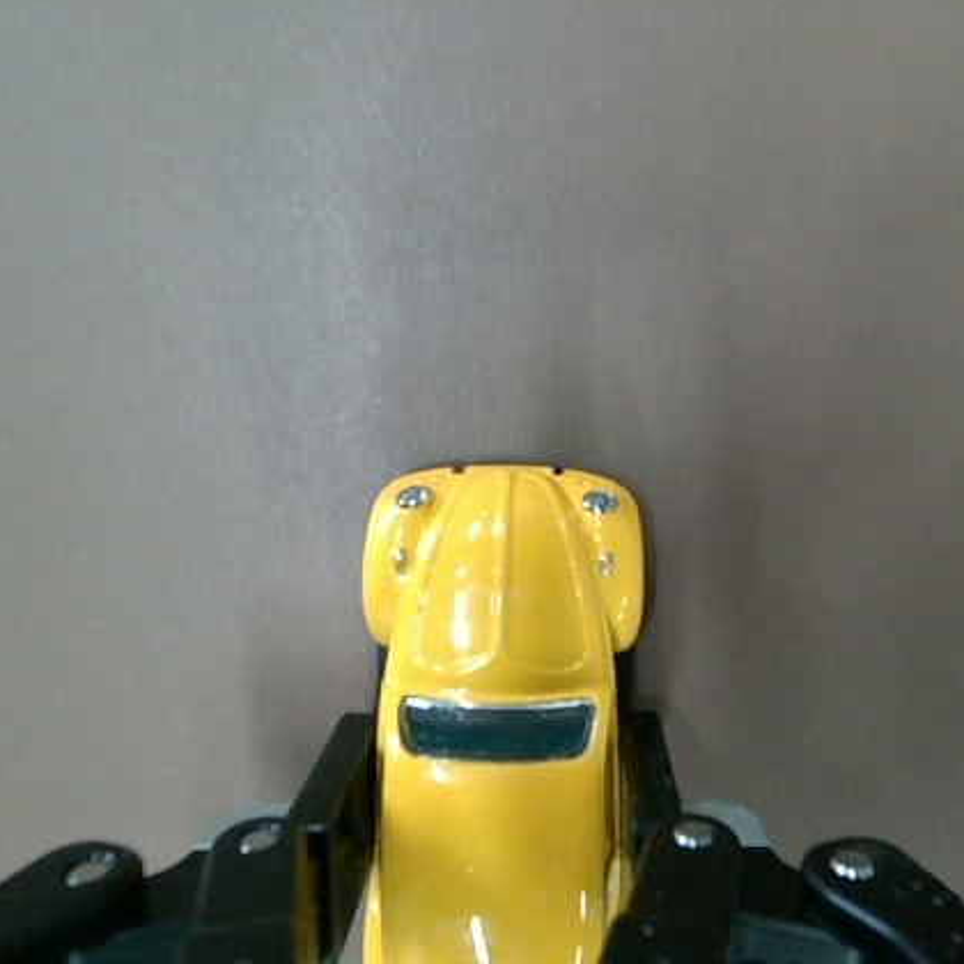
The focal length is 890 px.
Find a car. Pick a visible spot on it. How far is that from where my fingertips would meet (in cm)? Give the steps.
Where the fingertips would meet: pixel (497, 759), depth ≈ 16.4 cm
Car: pixel (501, 714), depth ≈ 12.6 cm
Ahead = object depth - fingertip depth = 12.6 - 16.4 = -3.8 cm
Right of the fingertips ≈ 0.3 cm
Down from the fingertips ≈ -2.1 cm
Total distance = √(ahead² + right² + down²) = √((-3.8)² + 0.3² + (-2.1)²) = 4.4 cm
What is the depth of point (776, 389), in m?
0.155
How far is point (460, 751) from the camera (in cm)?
12.5
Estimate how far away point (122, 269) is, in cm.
15.5
